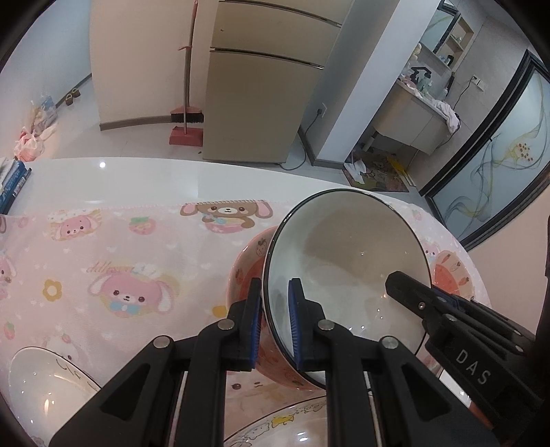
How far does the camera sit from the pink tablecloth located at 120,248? about 16.7cm
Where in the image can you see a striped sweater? striped sweater not found
